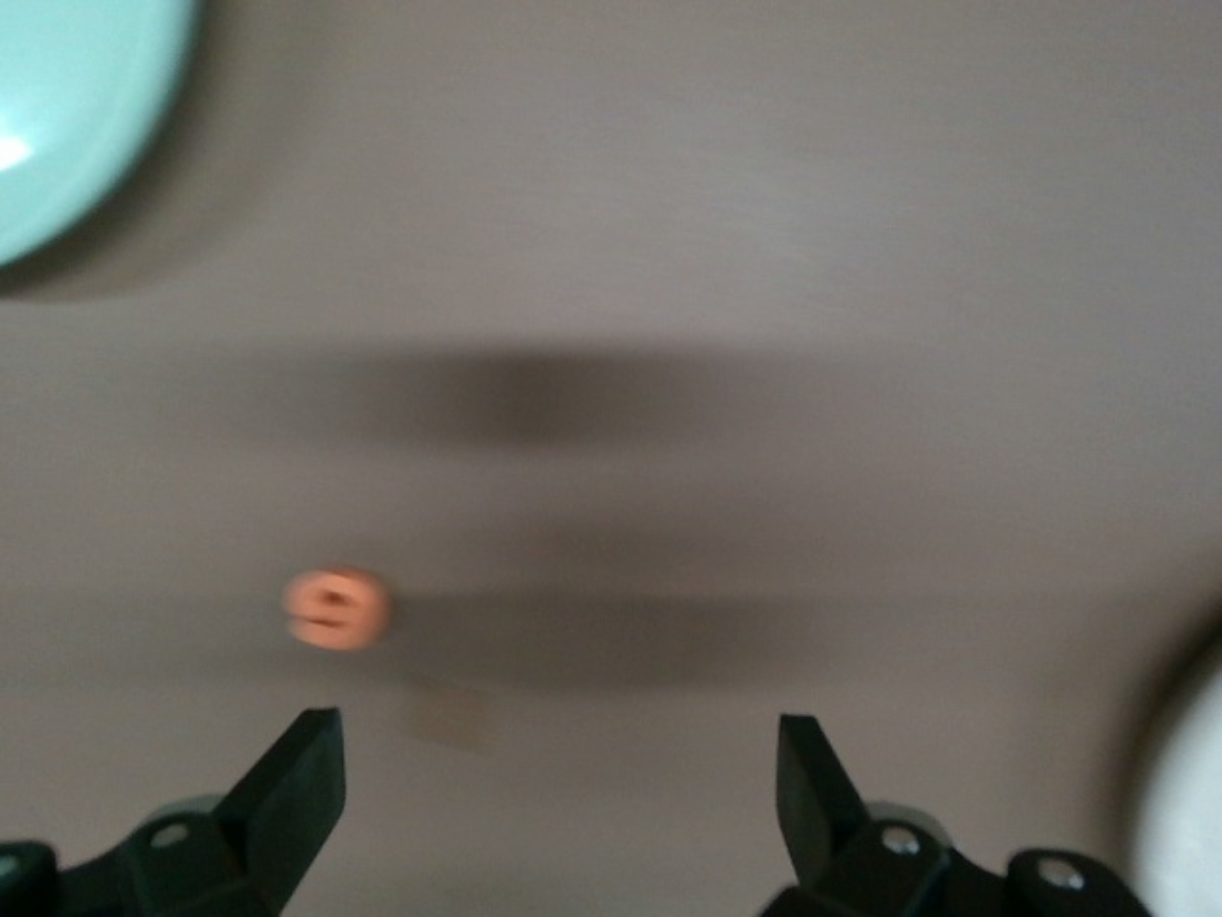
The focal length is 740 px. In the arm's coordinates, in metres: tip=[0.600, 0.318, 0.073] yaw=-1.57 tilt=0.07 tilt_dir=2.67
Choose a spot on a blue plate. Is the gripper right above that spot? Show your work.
Blue plate: pixel (90, 67)
Going straight down, the gripper lands at: (587, 603)
Gap right in the picture ≈ -0.136 m
Gap up in the picture ≈ 0.161 m
Picture right, in the arm's axes = (cos(yaw), sin(yaw)) = (cos(-1.57), sin(-1.57)) = (0.001, -1.000)
Picture up, in the arm's axes = (-sin(yaw), cos(yaw)) = (1.000, 0.001)
Move = gap right × picture right + gap up × picture up = -0.136 × (0.001, -1.000) + 0.161 × (1.000, 0.001) = (0.161, 0.136) m
Goal = tip + move = (0.600, 0.318) + (0.161, 0.136) = (0.761, 0.454) m
Distance to move = √(0.161² + 0.136²) = 0.211 m
Lined up (within 0.02 m)? 0.211 ≥ 0.02, so no
